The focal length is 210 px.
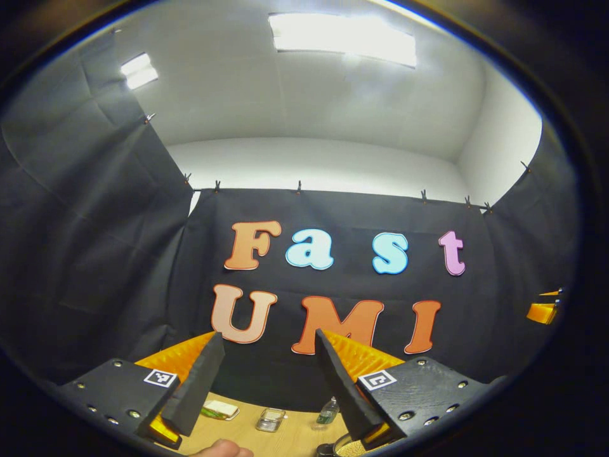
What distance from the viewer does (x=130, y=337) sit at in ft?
1.67

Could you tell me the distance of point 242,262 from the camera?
3.104 ft

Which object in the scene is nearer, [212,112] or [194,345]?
[194,345]

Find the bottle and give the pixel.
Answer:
(327, 411)

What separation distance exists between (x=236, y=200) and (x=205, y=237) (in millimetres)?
323

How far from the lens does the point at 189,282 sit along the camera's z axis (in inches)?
35.27

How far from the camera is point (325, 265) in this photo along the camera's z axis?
34.48 inches

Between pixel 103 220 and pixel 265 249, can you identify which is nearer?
pixel 103 220

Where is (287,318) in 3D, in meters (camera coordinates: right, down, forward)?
(-0.058, 0.431, 0.781)

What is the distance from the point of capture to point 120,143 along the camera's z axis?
1.727 ft

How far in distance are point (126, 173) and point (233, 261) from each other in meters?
0.72

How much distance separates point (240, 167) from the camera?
1.51 metres

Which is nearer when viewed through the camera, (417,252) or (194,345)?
(194,345)

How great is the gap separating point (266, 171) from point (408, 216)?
111.0cm

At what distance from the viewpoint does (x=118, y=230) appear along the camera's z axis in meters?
0.56

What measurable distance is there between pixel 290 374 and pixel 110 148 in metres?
1.32

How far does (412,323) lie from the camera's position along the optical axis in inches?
26.31

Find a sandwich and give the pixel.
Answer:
[218, 410]

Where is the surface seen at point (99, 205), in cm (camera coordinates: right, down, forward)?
(-74.3, -10.6, 45.2)
